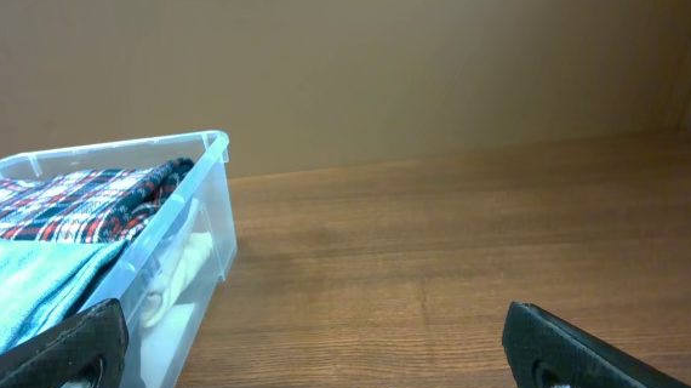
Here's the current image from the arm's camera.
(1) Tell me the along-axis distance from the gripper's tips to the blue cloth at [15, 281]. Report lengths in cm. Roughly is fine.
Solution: 11cm
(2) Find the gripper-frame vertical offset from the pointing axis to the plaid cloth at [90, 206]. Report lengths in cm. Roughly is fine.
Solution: down 8cm
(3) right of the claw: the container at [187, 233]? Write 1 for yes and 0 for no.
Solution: 0
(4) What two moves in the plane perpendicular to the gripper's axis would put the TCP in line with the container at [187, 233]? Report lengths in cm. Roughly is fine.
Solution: left 11cm, down 10cm
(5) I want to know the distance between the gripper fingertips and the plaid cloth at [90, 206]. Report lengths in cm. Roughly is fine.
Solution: 29cm
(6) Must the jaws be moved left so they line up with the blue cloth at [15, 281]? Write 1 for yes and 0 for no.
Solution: 1
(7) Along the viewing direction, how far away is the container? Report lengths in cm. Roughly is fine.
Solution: 31cm
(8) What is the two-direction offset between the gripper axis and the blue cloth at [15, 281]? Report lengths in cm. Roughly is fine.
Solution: left 18cm, down 8cm
